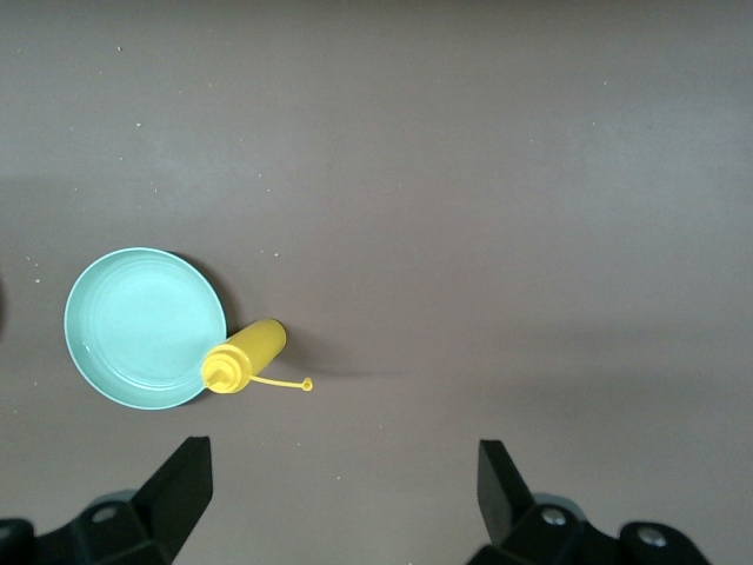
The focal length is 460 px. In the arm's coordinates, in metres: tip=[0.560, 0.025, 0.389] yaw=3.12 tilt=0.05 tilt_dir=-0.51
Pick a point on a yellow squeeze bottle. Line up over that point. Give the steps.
Yellow squeeze bottle: pixel (233, 364)
Spot straight below the gripper: (382, 304)
Offset right in the image ≈ -0.130 m
Offset up in the image ≈ -0.033 m
Image right, in the arm's axes = (cos(yaw), sin(yaw)) = (cos(3.12), sin(3.12)) = (-1.000, 0.022)
Image up, in the arm's axes = (-sin(yaw), cos(yaw)) = (-0.022, -1.000)
Move = offset right · image right + offset up · image up = -0.130 · (-1.000, 0.022) + (-0.033) · (-0.022, -1.000) = (0.131, 0.030) m
New position = tip + move = (0.560, 0.025) + (0.131, 0.030) = (0.691, 0.055) m
Distance to move = √(0.131² + 0.030²) = 0.134 m
Lined up before the move (within 0.02 m)? 0.134 ≥ 0.02, so no
